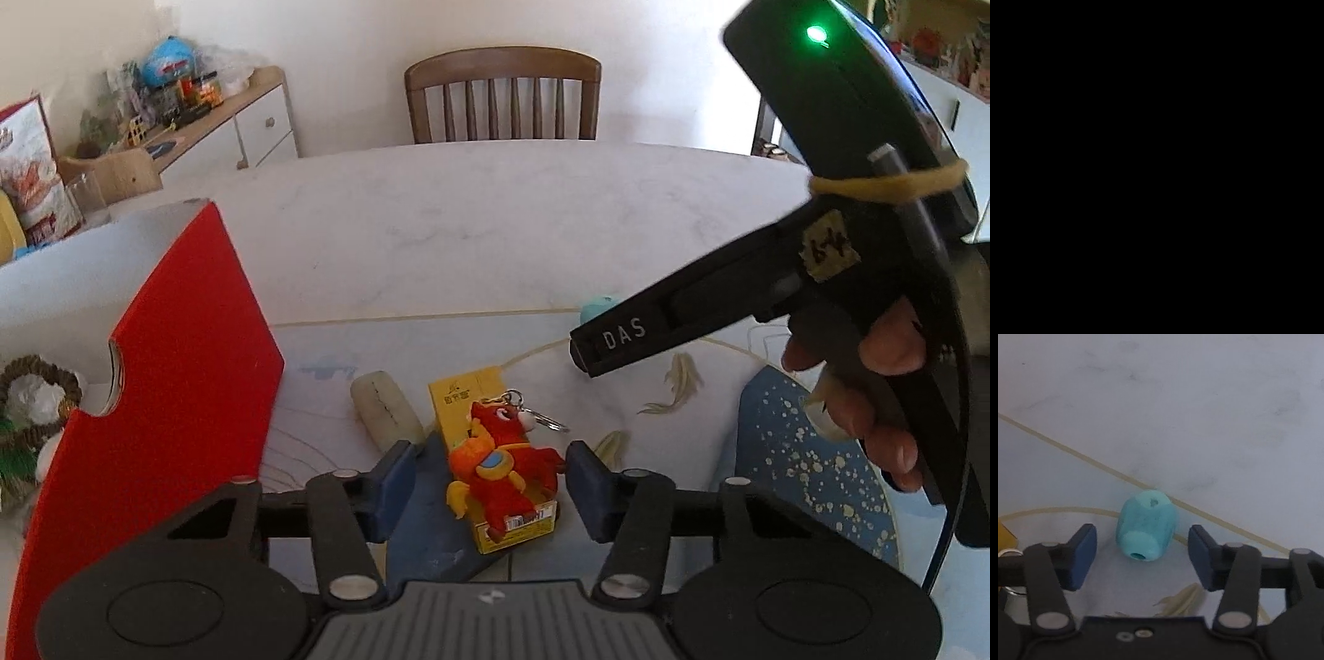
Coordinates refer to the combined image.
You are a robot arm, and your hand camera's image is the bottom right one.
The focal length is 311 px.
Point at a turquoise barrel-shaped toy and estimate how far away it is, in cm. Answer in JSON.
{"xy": [1147, 525], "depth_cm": 15.5}
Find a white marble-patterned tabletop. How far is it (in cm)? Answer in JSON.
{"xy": [1193, 392], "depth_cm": 24.1}
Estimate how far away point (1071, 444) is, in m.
0.216
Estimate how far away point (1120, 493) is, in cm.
19.1
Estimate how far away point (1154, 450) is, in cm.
20.9
